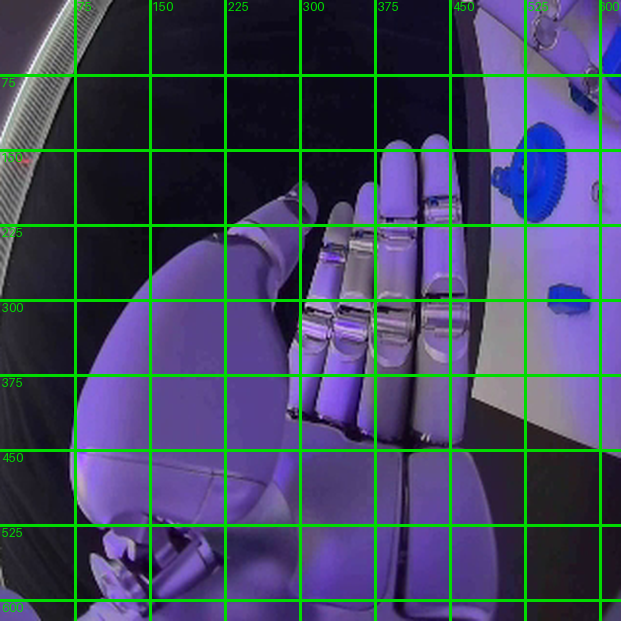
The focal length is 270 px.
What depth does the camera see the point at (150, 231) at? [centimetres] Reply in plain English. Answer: That's 64.8 centimetres.
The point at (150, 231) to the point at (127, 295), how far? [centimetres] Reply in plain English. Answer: Roughly 16.7 centimetres.
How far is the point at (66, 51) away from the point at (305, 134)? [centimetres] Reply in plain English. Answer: Approximately 125.4 centimetres.
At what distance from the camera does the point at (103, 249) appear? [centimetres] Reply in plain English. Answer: The point at (103, 249) sits about 64.9 centimetres away.
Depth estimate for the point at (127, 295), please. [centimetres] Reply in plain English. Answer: Approximately 64.1 centimetres.
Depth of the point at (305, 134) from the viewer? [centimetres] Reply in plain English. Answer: Maybe 63.4 centimetres.
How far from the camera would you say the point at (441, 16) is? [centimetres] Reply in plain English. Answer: Around 59.8 centimetres.
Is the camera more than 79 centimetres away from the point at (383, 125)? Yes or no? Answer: No.
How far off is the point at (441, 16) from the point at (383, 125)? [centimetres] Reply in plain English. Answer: Best guess: 44.9 centimetres.
